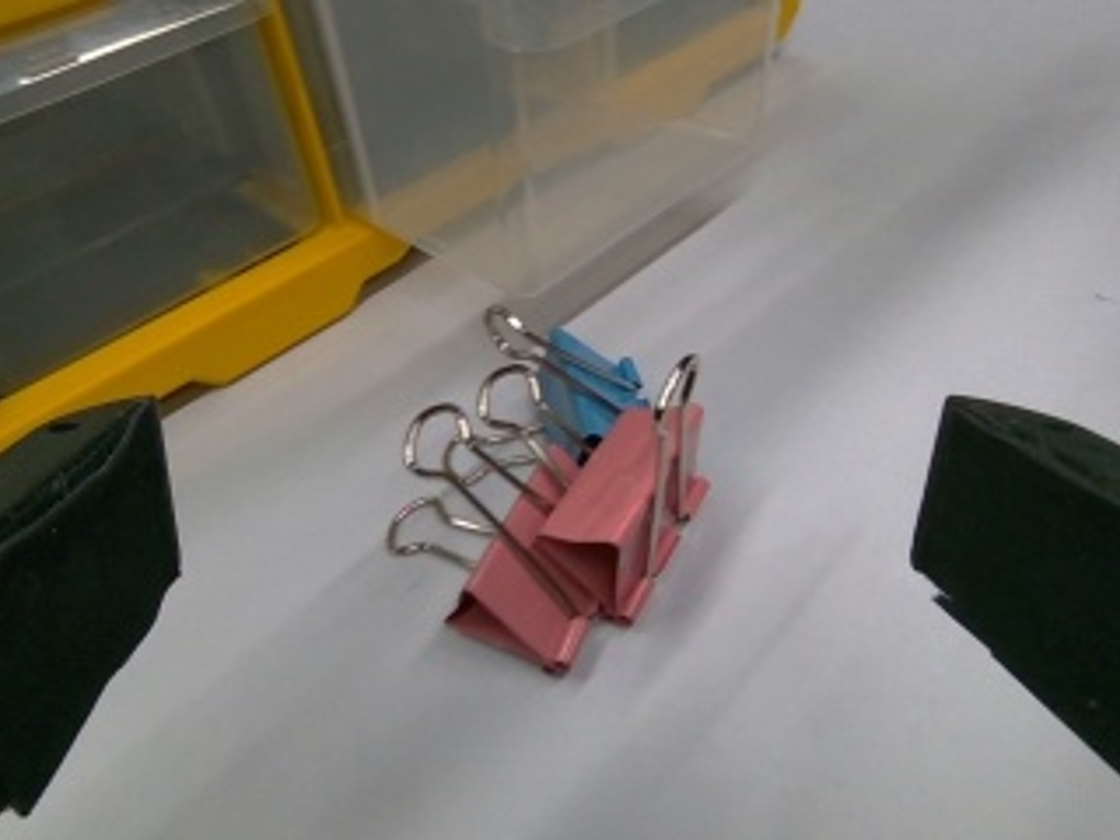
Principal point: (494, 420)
**Question:** Please provide the camera-relative position of the binder clip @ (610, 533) as an (x, y, z) triple in inches, using the convention x right, y up, z backward.
**Answer:** [0.9, -0.8, -5.7]

